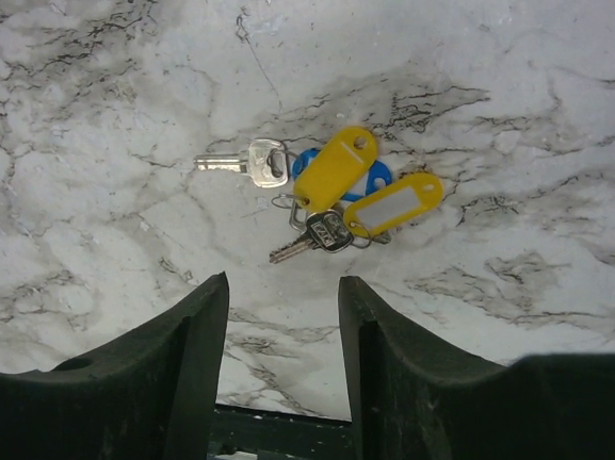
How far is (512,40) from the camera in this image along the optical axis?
0.161 meters

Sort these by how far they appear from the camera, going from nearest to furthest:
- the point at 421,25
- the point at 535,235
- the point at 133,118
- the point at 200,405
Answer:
the point at 200,405, the point at 421,25, the point at 535,235, the point at 133,118

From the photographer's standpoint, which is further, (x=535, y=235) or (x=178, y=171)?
(x=178, y=171)

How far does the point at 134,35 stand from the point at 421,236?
17.1cm

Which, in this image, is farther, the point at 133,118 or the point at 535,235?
the point at 133,118

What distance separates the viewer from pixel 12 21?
0.710ft

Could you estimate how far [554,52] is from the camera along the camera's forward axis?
159mm

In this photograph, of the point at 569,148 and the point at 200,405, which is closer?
the point at 200,405

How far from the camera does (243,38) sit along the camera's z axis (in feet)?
0.618

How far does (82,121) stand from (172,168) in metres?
0.059

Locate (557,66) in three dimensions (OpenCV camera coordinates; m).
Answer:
(0.096, -0.063, 0.161)

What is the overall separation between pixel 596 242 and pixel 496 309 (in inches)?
2.19

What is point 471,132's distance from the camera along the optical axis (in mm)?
180

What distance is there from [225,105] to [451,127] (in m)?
0.106

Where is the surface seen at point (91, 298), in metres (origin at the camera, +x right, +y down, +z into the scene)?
(-0.158, 0.050, 0.302)

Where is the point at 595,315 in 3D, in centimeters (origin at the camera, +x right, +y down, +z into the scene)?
(13.9, 4.1, 20.2)

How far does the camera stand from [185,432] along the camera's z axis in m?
0.094

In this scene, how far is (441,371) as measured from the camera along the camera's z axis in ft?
0.220

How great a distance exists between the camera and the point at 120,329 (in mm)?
309

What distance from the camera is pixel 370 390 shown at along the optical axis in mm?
95

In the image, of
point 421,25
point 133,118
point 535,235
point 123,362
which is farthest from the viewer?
point 133,118

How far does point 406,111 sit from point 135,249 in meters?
0.186

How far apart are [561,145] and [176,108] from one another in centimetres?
17.9
